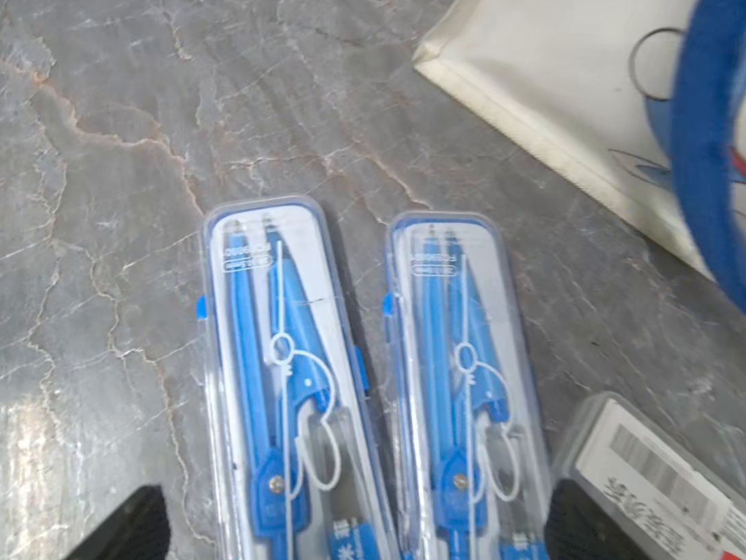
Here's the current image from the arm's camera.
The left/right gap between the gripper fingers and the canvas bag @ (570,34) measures 8.4 cm right.
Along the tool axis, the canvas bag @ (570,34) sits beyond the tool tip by 13.4 cm.
